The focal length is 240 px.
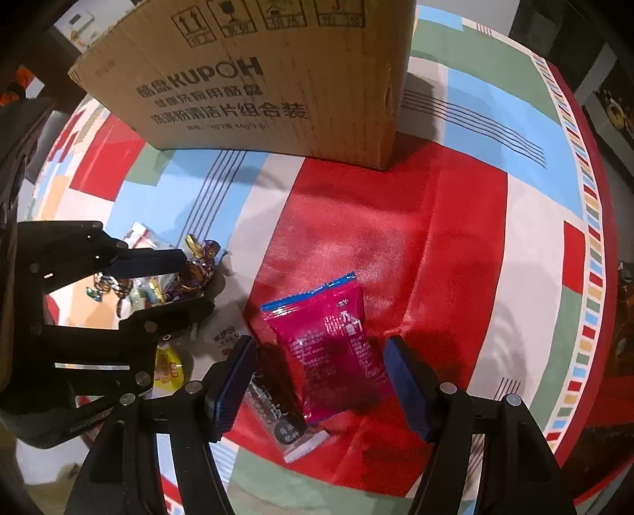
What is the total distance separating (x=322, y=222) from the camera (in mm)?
158

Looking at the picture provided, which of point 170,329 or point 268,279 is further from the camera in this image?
point 268,279

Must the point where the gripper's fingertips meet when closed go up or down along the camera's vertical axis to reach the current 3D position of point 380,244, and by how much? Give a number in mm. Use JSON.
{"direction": "up", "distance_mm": 54}

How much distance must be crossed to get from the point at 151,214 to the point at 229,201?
0.089 metres

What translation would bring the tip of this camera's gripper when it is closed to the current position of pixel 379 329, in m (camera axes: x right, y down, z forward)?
(0.034, -0.003, 0.014)

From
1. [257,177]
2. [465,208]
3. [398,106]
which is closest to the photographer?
[398,106]

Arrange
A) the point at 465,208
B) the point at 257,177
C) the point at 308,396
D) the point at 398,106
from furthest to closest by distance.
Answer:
the point at 257,177
the point at 465,208
the point at 308,396
the point at 398,106

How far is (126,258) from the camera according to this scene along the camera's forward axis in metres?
0.108

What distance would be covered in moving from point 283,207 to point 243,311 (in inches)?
2.99

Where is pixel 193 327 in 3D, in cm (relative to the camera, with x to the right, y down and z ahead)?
(-9.2, 4.0, 15.7)

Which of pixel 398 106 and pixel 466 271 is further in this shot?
pixel 466 271

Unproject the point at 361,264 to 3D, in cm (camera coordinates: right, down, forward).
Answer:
(2.6, -0.5, 15.0)

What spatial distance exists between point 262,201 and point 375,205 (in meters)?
0.079

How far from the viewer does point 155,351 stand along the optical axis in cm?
9.1

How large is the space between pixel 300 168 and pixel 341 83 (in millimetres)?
85

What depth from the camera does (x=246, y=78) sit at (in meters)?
0.090

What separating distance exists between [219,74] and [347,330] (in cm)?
15.3

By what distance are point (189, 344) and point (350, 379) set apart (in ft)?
0.392

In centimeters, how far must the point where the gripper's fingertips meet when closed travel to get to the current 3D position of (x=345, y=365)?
1.9

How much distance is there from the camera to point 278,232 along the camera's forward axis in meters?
0.161

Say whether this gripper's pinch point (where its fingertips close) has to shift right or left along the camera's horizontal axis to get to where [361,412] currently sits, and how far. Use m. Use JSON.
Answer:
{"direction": "right", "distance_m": 0.025}

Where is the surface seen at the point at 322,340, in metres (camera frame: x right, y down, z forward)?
(0.001, 0.035, 0.123)

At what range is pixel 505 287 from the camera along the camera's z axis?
134mm

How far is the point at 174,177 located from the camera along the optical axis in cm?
18.6

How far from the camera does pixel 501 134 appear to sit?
0.490 feet

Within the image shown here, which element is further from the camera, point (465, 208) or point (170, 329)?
point (465, 208)

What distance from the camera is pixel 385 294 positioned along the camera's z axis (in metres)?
0.145
